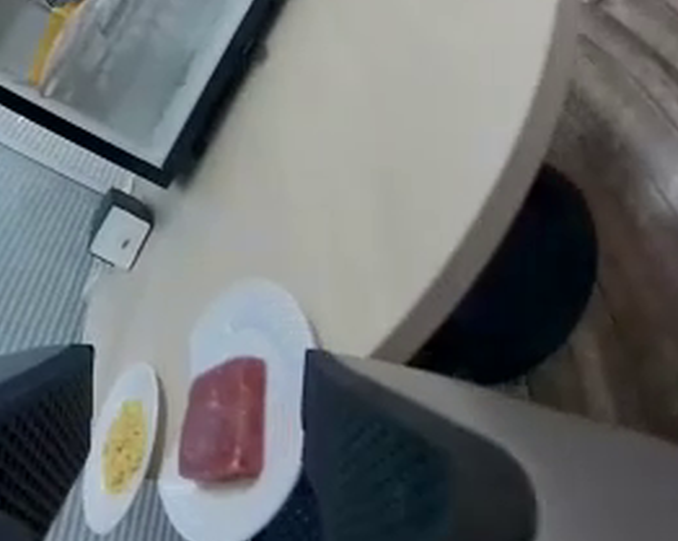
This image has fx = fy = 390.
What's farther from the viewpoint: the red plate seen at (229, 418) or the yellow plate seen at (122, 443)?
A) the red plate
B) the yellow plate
B

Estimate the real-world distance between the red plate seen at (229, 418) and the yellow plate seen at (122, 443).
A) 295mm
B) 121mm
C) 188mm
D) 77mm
C

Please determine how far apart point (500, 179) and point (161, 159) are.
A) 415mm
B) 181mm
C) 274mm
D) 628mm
A

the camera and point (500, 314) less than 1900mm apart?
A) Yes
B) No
A

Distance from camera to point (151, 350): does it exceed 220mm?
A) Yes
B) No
A

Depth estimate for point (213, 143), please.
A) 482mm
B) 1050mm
A

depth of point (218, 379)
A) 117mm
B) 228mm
B

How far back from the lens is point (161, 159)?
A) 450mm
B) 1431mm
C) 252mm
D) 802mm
A

